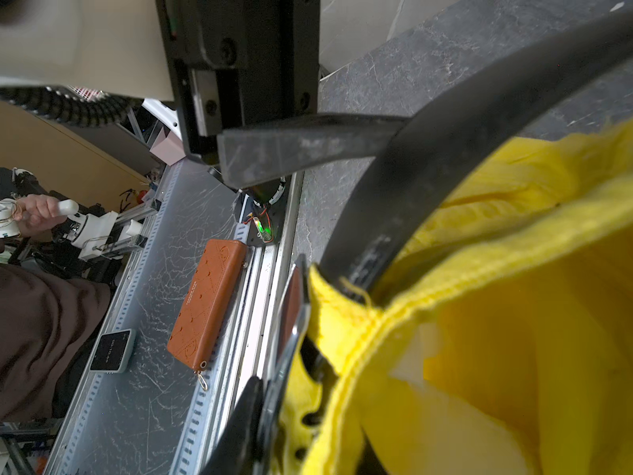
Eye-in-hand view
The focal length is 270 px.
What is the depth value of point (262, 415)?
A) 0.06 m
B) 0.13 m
A) 0.06 m
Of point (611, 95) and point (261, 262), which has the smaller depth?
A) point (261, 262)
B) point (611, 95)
B) point (611, 95)
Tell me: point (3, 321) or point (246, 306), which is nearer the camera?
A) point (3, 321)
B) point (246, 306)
B) point (246, 306)
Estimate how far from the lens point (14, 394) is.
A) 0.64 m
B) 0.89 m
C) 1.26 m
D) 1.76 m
A) 0.64 m
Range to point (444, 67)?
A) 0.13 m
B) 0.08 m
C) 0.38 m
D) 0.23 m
C) 0.38 m
